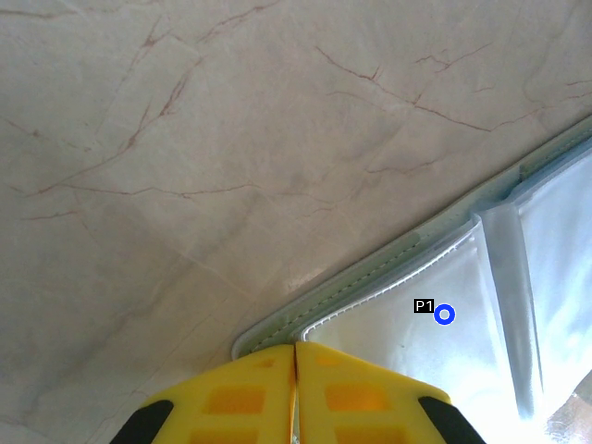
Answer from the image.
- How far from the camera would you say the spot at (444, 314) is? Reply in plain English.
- 11.0 cm from the camera.
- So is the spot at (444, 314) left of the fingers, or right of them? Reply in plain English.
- Right, no doubt.
